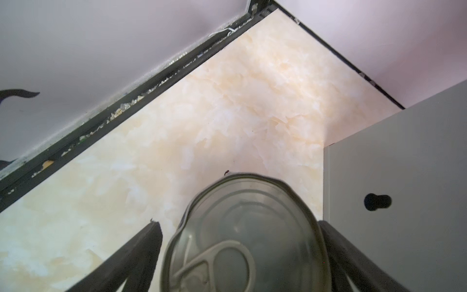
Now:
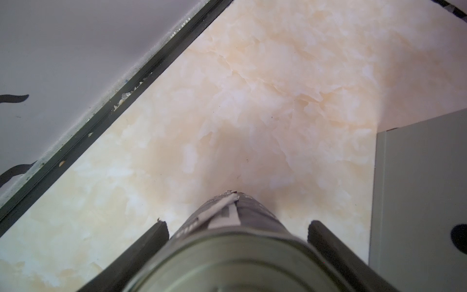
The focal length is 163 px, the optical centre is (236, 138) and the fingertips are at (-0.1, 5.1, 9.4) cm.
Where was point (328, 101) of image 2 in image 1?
[291, 123]
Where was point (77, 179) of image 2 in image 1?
[80, 170]
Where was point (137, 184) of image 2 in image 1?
[139, 177]
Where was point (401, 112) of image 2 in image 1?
[338, 135]
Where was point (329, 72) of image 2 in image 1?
[291, 103]
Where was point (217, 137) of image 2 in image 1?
[210, 142]
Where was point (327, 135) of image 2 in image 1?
[291, 146]
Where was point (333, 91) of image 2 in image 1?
[295, 117]
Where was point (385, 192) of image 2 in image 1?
[330, 187]
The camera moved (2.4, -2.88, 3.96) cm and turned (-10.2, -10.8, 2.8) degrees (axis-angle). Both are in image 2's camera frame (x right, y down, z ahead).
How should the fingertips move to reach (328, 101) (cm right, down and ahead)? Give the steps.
In image 1: (291, 123)
Lens distortion: small
Corrected for the turn = (291, 123) rotated by (10.2, 10.8, -2.8) degrees = (329, 86)
Parallax in y = 86 - 101 = -15 px
Pixels from centre = 86 - 138 = -52 px
Depth = (focal length * move down - pixels from centre * move ahead) / parallax = (163 * (-2.88) - (-52) * 3.96) / (-15) = (-469.44 - (-205.92)) / (-15) = -263.52 / (-15) = 17.6 cm
Right of the camera ≈ 10.0 cm
Down from the camera ≈ -3.8 cm
From the fingertips = (right, down, depth) - fingertips = (10.0, -3.8, 17.6) - (-0.1, 5.1, 9.4) = (10.1, -8.9, 8.2) cm
Between the fingers? no
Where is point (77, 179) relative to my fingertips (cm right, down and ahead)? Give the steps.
In image 1: (80, 170)
Lens distortion: small
Corrected for the turn = (80, 170) rotated by (10.2, 10.8, -2.8) degrees = (133, 144)
Parallax in x = 133 - 77 = 56 px
Pixels from centre = 133 - 236 = -103 px
Depth = (focal length * move right - pixels from centre * move ahead) / parallax = (163 * 2.4 - (-103) * 3.96) / 56 = (391.2 - (-407.88)) / 56 = 799.08 / 56 = 14.3 cm
Right of the camera ≈ -14.0 cm
Down from the camera ≈ 3.4 cm
From the fingertips = (right, down, depth) - fingertips = (-14.0, 3.4, 14.3) - (-0.1, 5.1, 9.4) = (-13.9, -1.7, 4.9) cm
Between the fingers? no
